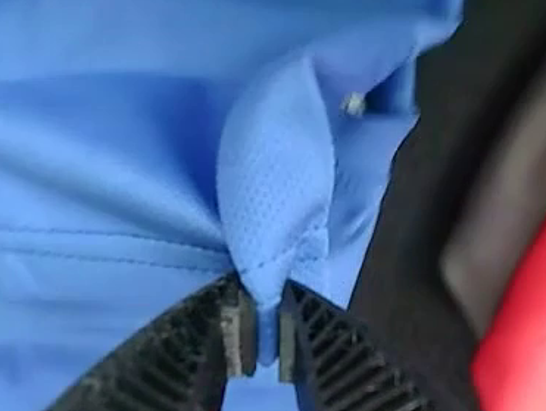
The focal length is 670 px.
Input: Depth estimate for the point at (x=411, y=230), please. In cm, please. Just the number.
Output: 22.6
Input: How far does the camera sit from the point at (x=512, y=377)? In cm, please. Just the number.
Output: 19.6
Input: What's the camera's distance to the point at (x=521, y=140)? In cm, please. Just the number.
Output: 20.4
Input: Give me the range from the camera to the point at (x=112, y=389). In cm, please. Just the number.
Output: 9.8
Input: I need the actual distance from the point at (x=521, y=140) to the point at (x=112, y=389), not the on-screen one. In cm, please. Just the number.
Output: 15.3
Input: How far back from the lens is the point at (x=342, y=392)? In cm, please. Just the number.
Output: 9.9
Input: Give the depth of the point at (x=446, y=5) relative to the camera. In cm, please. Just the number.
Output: 19.2
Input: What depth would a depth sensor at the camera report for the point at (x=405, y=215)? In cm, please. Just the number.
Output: 22.4
